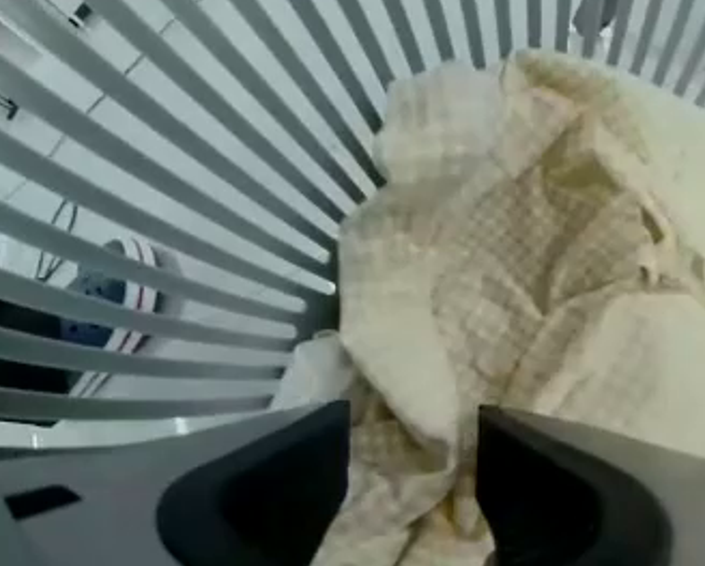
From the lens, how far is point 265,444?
0.073 meters

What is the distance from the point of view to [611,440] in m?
0.060

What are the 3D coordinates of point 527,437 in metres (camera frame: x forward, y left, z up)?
(0.072, -0.043, -0.041)

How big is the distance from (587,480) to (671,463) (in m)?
0.022

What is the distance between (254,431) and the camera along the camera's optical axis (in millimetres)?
79

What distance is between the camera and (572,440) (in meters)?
0.065

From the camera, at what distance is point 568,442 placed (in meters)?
0.064

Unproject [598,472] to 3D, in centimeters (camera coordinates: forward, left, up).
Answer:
(5.0, -4.8, -4.0)

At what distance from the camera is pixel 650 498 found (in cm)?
3.9

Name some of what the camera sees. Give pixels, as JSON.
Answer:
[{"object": "cream checked cloth", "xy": [594, 293]}]

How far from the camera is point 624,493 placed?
1.69 inches

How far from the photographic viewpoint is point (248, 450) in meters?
0.069
